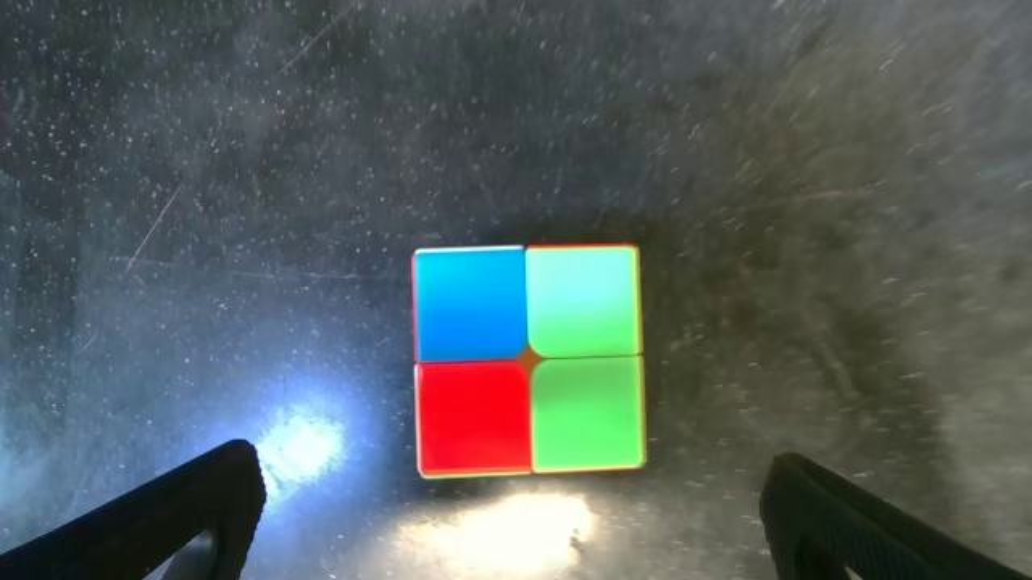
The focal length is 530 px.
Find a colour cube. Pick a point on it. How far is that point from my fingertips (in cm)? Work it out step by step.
Where the fingertips would meet: pixel (518, 452), depth ≈ 9.8 cm
Colour cube: pixel (528, 311), depth ≈ 11.3 cm
Ahead = object depth - fingertip depth = 11.3 - 9.8 = 1.5 cm
Right of the fingertips ≈ 0.2 cm
Down from the fingertips ≈ -2.6 cm
Straight-line distance = √(ahead² + right² + down²) = √(1.5² + 0.2² + (-2.6)²) = 3.0 cm
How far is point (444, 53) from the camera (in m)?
0.164
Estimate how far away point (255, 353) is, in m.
0.161
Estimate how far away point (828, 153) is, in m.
0.164
